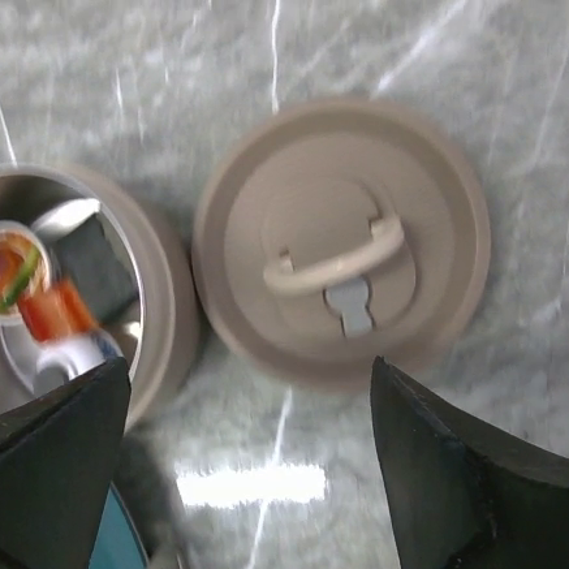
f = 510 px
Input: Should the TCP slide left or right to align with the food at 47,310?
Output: left
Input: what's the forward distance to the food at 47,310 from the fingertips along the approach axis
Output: ~4.9 cm
